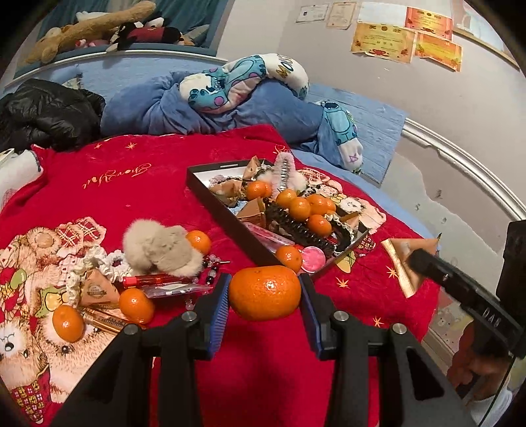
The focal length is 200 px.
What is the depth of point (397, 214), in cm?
55.5
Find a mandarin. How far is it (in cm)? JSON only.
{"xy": [264, 292], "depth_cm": 9.9}
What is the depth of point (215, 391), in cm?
12.6
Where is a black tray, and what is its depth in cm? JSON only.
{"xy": [226, 213], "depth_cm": 29.2}
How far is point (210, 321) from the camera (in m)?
0.076
